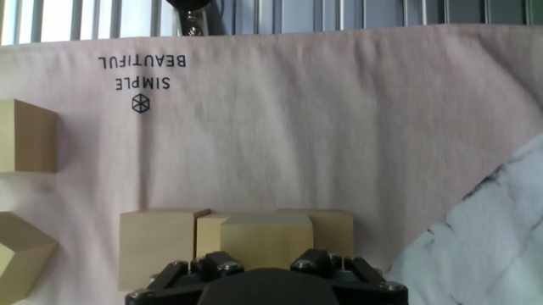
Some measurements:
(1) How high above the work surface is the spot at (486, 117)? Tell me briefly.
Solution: Its height is 0 cm.
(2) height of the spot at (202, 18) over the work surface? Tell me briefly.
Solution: Its height is 2 cm.
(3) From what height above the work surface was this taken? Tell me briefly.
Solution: The camera is at 36 cm.
